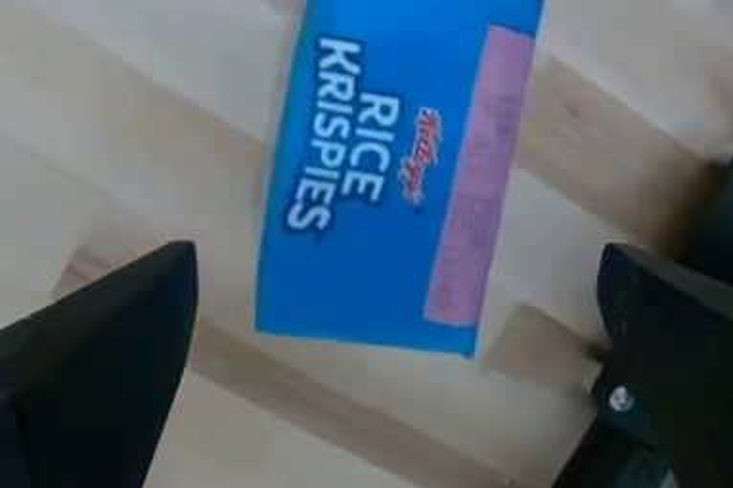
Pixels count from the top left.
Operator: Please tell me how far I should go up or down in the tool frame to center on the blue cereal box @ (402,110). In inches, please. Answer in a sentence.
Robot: The up/down offset of the blue cereal box @ (402,110) from the tool axis, in the gripper's own frame, is 1.1 in up.
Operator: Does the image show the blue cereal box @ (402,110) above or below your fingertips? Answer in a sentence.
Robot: In the image, the blue cereal box @ (402,110) is above the fingertips.
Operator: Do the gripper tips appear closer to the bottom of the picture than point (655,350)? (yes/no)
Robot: No.
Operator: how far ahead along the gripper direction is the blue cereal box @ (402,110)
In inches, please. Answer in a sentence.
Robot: Counting only the direction the gripper points, the blue cereal box @ (402,110) is ahead of the jaw tips by 0.4 in.
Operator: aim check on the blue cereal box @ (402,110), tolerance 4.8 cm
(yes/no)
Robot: Yes
